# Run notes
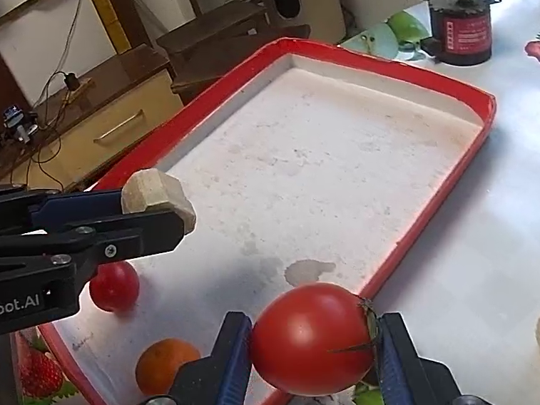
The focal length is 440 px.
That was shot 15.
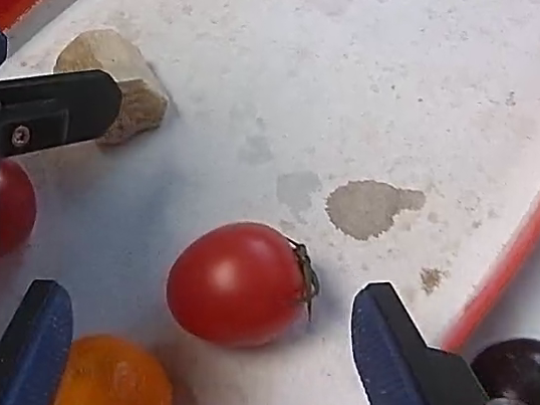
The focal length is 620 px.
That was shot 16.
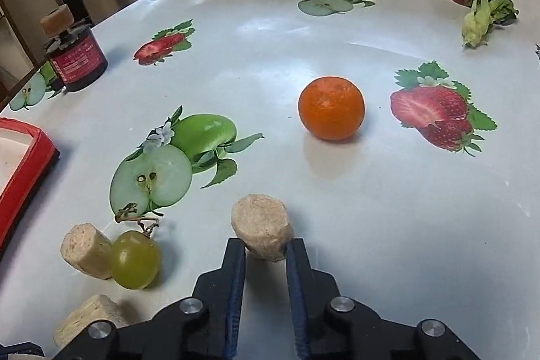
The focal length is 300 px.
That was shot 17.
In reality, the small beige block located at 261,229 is 2.2 centimeters wide.
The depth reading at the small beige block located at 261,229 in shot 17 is 11.7 centimeters.
